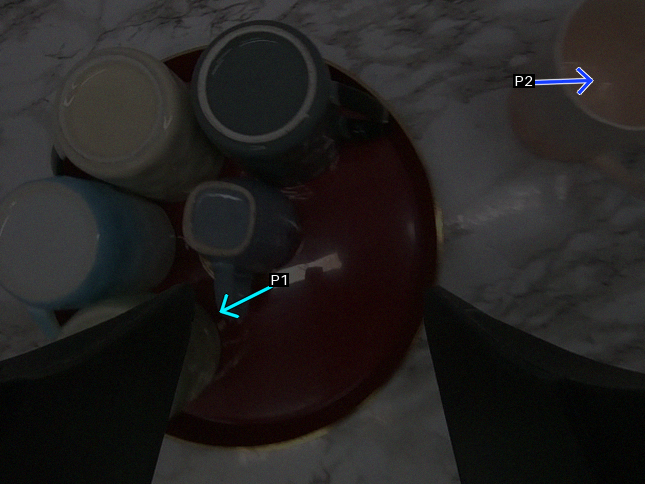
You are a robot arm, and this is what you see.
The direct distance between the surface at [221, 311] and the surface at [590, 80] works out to 292 mm.
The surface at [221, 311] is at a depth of 271 mm.
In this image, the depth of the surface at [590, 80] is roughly 273 mm.
